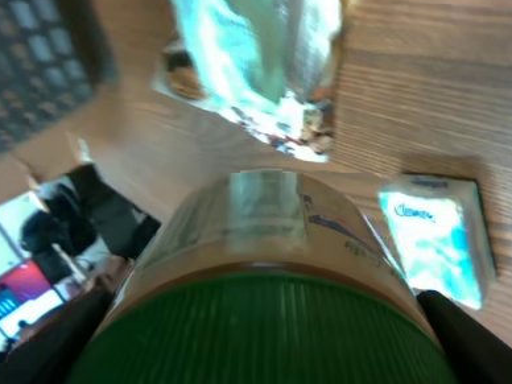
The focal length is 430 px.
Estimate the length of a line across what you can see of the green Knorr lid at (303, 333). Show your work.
Real size ≈ 5.2 cm
Edges: (100, 333), (422, 333)
Size in pixels = 422 − 100 = 322 px
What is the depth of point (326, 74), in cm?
25.9
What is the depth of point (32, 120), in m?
0.469
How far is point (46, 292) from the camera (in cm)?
272.2
